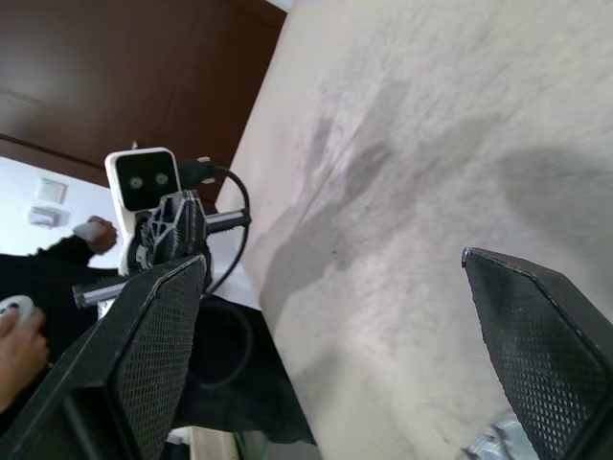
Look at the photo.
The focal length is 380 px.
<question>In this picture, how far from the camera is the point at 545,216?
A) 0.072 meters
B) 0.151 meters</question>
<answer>B) 0.151 meters</answer>
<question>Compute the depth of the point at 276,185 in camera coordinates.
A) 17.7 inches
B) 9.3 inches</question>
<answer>A) 17.7 inches</answer>
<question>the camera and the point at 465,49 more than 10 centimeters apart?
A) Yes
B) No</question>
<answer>A) Yes</answer>
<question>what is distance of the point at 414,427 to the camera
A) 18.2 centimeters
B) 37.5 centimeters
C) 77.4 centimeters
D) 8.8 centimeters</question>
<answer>A) 18.2 centimeters</answer>
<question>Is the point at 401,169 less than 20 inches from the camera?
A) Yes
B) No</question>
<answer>A) Yes</answer>
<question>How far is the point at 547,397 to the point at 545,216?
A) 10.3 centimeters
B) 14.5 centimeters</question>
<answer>A) 10.3 centimeters</answer>
